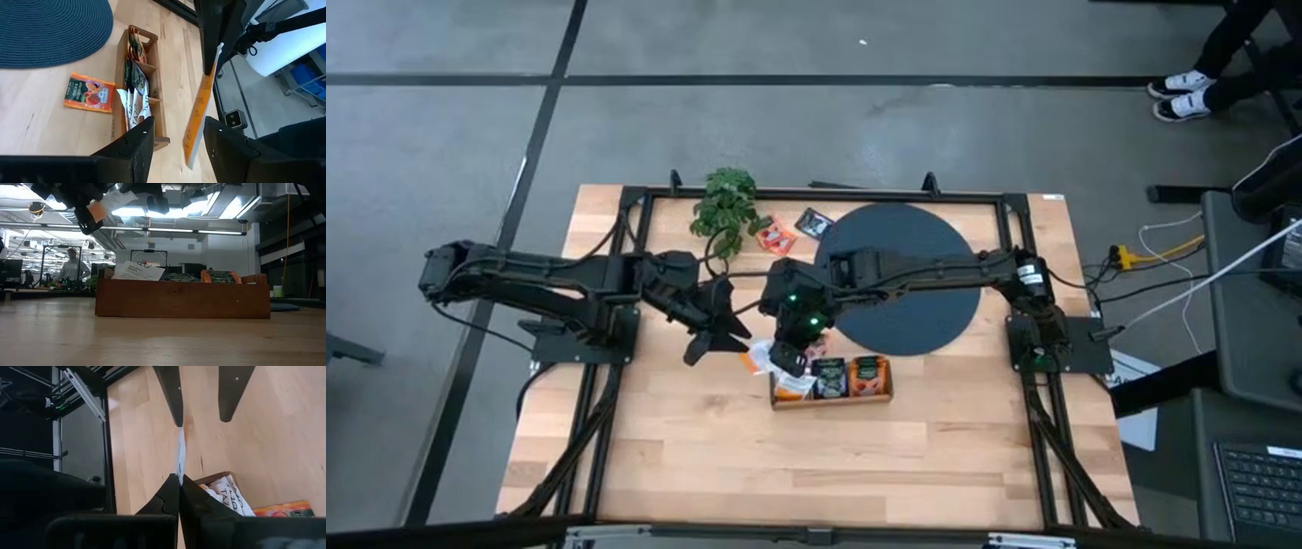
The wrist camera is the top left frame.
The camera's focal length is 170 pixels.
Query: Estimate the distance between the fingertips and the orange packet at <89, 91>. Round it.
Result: 23cm
